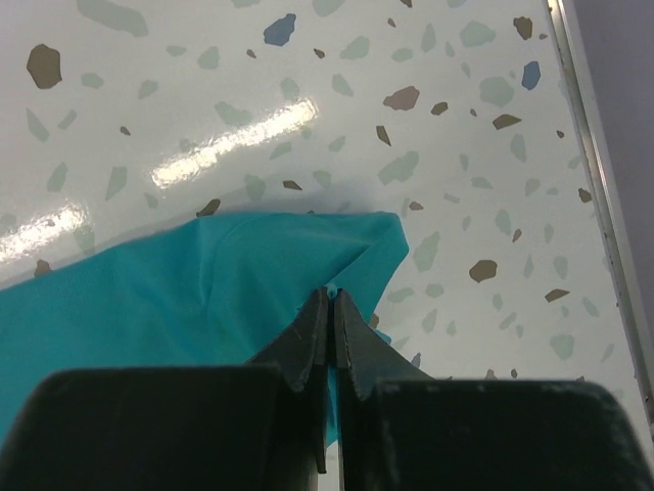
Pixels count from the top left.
<question>the spot at x=6, y=256 vs the spot at x=618, y=106, which is further away</question>
<answer>the spot at x=618, y=106</answer>
<question>The spot at x=470, y=248 or the spot at x=185, y=133: which one is farther away from the camera?</question>
<answer>the spot at x=470, y=248</answer>
<question>Compare the depth of the spot at x=51, y=171 and the spot at x=554, y=50; which is closer to the camera?</question>
<answer>the spot at x=51, y=171</answer>
<question>How far away from the viewer does the spot at x=196, y=208 sit?</question>
<answer>8.2 inches</answer>
<question>How far off is the spot at x=554, y=50 from the spot at x=51, y=171?</question>
<answer>11.0 inches</answer>
<question>How far is the spot at x=196, y=208 from the spot at x=618, y=106?</question>
<answer>10.9 inches</answer>
